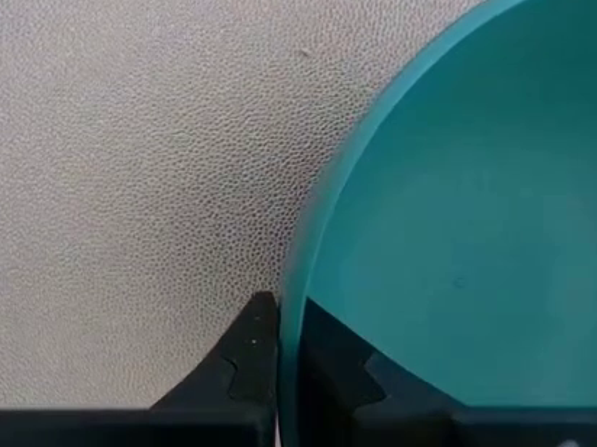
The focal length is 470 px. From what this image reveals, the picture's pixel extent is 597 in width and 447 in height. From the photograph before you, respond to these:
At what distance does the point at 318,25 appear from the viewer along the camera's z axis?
0.469 ft

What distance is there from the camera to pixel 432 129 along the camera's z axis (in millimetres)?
120

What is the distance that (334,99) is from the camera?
14.6cm

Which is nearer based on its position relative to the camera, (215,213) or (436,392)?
(436,392)

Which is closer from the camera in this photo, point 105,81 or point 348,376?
point 348,376

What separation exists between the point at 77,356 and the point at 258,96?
0.096 meters

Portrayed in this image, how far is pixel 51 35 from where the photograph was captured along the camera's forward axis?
12.6 cm

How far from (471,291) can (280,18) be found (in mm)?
95

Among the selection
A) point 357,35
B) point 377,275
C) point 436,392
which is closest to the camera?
point 436,392

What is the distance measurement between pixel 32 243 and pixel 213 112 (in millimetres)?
66

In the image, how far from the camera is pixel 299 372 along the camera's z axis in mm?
84

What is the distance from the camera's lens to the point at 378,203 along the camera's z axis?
0.397 ft

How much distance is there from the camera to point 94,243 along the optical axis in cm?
13.4

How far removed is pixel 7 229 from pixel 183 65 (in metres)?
0.070

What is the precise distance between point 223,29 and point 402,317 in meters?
0.096

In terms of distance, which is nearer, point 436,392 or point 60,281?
point 436,392

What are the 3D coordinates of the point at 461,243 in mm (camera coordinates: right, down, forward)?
(43, 6, 133)

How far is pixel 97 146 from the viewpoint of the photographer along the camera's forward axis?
5.18 inches

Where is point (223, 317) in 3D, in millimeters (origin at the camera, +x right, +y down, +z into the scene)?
(-24, 29, 145)

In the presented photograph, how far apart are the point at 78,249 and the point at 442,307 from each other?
105 mm

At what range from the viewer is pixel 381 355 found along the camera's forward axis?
2.99 inches

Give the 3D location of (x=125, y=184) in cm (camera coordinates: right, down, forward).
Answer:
(-5.1, -1.2, 13.4)

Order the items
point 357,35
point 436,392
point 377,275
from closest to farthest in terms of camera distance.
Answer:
point 436,392, point 377,275, point 357,35
